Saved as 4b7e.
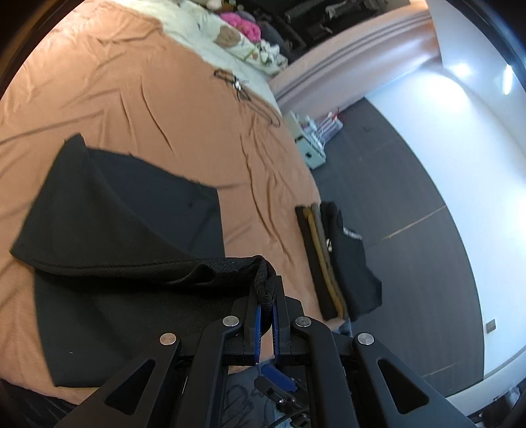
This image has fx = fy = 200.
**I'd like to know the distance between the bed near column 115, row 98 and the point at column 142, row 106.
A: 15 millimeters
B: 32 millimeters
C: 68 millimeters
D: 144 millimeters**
C: 68 millimeters

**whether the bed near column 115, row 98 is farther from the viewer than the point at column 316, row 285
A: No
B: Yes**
A: No

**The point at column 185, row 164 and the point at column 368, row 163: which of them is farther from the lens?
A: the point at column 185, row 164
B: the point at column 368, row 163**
B: the point at column 368, row 163

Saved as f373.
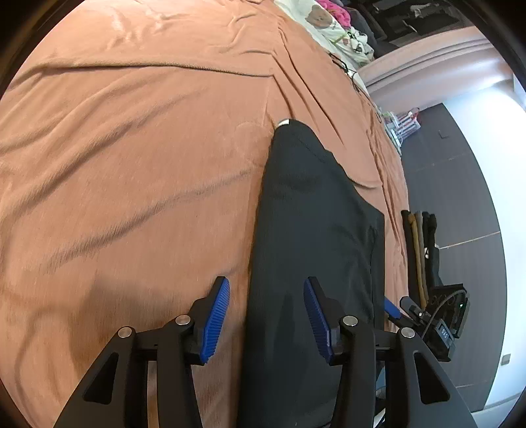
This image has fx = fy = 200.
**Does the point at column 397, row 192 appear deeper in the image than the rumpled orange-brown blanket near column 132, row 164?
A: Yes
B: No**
A: Yes

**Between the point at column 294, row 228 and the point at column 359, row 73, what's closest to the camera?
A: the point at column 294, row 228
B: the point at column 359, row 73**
A: the point at column 294, row 228

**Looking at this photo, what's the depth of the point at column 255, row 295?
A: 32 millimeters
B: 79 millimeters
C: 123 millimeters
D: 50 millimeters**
C: 123 millimeters

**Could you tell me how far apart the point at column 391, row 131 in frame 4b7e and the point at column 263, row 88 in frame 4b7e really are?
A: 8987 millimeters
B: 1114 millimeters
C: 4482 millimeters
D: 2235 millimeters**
B: 1114 millimeters

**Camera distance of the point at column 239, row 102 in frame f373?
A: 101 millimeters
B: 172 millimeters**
B: 172 millimeters

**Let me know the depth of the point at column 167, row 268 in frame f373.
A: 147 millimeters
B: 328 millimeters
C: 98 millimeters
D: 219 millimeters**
C: 98 millimeters

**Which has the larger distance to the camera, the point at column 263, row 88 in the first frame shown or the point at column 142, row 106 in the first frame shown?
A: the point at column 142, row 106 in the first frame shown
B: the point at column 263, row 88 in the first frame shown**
B: the point at column 263, row 88 in the first frame shown

